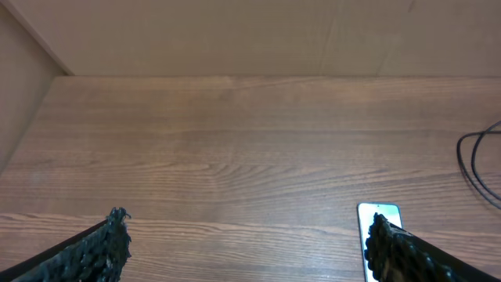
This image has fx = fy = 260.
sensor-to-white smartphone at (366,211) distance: 486 millimeters
